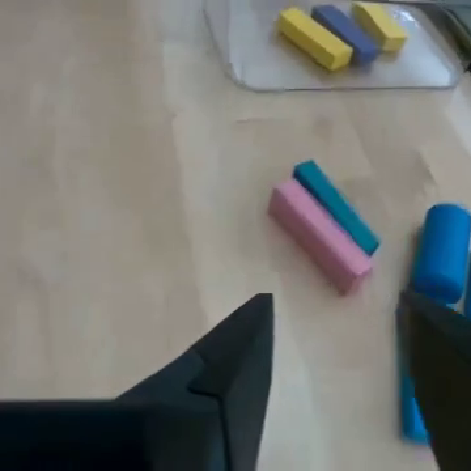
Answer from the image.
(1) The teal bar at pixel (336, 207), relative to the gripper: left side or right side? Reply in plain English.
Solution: The teal bar at pixel (336, 207)? right.
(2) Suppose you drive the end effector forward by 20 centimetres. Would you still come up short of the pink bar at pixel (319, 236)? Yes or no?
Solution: no
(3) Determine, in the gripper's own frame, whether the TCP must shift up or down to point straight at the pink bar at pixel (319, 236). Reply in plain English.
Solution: Go down.
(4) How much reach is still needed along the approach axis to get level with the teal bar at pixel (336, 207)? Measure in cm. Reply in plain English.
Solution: Roughly 15.0 centimetres.
